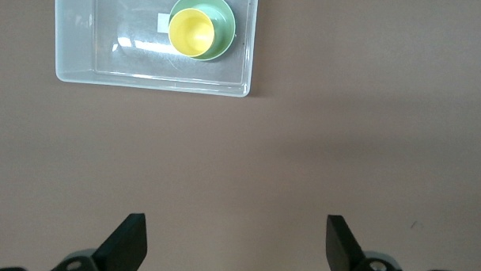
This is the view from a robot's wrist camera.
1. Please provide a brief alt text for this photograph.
A clear plastic bin holding a yellow cup and a green dish sits on a plain brownish surface, with two dark gripper fingers below.
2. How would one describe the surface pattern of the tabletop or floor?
Plain, with faint soft shadows
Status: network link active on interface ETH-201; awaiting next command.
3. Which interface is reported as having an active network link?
ETH-201
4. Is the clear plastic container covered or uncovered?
Uncovered
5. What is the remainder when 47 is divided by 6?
The remainder is 5.
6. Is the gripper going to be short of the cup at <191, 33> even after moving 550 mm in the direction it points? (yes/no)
No.
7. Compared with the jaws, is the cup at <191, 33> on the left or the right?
Left.
